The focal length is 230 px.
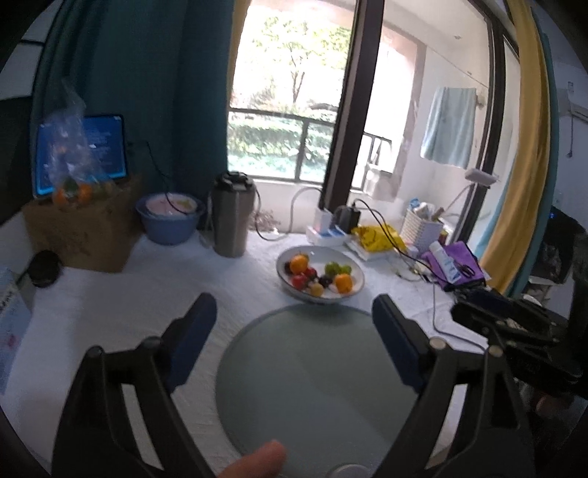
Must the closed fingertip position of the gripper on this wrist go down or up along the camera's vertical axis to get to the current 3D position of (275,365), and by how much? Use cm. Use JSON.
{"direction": "down", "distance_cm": 13.2}

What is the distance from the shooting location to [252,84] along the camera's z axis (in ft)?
5.07

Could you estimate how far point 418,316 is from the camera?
37.7 centimetres

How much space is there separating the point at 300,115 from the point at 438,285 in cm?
185.6

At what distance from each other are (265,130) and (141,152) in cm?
158.2

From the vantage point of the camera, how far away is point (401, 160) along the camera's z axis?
2016 millimetres

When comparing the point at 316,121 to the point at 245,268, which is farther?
the point at 316,121

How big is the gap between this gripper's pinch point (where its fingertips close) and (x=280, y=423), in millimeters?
181

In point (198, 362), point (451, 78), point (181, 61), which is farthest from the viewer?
point (451, 78)

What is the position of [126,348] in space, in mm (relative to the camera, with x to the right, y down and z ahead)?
(-224, 150, 215)

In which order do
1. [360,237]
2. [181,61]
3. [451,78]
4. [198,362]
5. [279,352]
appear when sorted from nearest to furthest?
[198,362] < [279,352] < [181,61] < [360,237] < [451,78]

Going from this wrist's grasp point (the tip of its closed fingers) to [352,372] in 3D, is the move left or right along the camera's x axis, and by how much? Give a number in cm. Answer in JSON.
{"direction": "right", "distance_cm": 8.4}

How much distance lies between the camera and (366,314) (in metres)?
0.38

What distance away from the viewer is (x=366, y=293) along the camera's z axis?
1.408ft

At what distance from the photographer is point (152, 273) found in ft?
1.18

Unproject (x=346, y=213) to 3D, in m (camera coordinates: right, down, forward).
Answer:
(0.150, -0.066, 0.610)

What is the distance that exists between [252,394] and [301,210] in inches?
74.90

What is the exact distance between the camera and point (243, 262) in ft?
1.52

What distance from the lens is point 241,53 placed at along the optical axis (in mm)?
1361

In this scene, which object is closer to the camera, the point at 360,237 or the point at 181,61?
the point at 181,61

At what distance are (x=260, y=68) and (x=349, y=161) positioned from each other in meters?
1.51

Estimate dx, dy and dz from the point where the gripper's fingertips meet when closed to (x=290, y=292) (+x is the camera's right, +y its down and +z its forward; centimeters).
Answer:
(-0.2, 6.7, 27.5)

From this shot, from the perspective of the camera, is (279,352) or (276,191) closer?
(279,352)

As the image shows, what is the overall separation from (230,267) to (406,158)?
220.8 cm

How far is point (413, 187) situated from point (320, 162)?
1.04m

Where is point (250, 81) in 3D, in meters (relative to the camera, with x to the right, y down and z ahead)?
(-0.346, -1.293, 1.527)

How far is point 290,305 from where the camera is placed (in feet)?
1.23
